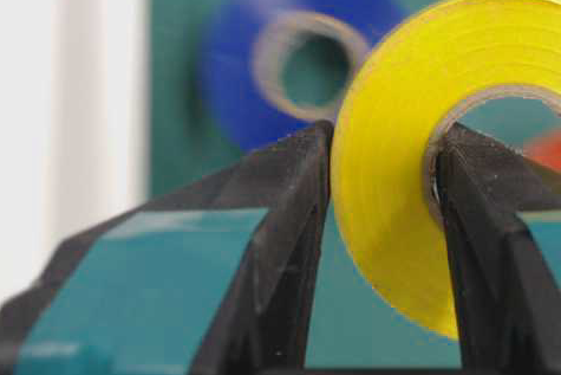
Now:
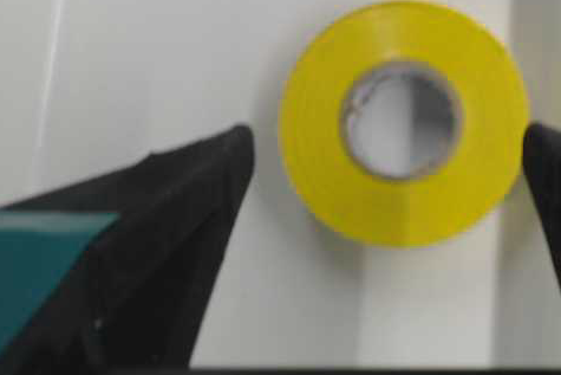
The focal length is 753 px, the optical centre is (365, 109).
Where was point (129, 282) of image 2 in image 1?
on the gripper
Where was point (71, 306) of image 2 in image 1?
on the gripper
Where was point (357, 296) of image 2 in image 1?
out of view
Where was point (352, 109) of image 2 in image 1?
out of view
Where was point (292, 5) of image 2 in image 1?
out of view
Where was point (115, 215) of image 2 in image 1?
on the gripper
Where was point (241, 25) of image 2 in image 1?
out of view
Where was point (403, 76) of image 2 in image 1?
out of view
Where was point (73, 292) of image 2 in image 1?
on the gripper
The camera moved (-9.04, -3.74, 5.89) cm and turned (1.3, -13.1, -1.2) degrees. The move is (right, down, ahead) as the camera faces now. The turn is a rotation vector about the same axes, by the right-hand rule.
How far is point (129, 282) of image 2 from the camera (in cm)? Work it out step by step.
Same point in image 1: it moves with the camera, so can't triangulate
Estimated depth ≈ 11.0 cm
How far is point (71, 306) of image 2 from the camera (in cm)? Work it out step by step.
Same point in image 1: it moves with the camera, so can't triangulate
Estimated depth ≈ 9.3 cm
